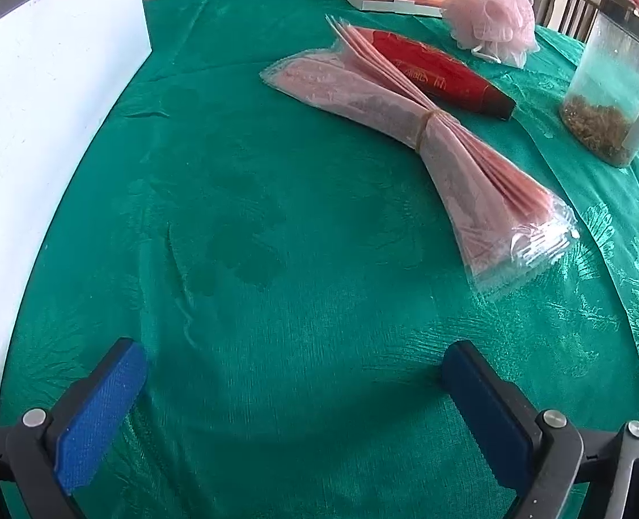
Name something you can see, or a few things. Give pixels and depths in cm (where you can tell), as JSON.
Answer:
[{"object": "pink mesh bath puff", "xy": [495, 17]}, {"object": "red packet", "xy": [441, 80], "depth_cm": 19.1}]

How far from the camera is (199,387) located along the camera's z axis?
0.336ft

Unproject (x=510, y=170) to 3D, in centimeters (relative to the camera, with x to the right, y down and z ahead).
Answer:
(8.2, -3.6, 13.0)

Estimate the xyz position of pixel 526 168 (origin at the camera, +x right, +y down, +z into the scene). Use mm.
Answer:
(124, -52, 177)

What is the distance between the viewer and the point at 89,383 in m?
0.075

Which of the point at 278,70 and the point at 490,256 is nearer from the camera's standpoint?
the point at 490,256

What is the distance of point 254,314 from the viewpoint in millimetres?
118

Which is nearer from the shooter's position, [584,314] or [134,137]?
[584,314]

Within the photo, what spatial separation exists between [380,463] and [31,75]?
0.205m

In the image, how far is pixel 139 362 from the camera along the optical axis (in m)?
0.099

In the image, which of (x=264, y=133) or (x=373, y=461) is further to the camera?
(x=264, y=133)

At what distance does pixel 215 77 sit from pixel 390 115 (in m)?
0.126

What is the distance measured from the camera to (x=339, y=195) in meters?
0.151

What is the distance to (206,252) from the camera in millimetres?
130

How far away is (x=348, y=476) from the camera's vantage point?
9.0 centimetres

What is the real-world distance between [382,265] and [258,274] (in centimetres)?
4.7

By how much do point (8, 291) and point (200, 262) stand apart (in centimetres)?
8.7

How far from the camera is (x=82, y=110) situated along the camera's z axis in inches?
5.97
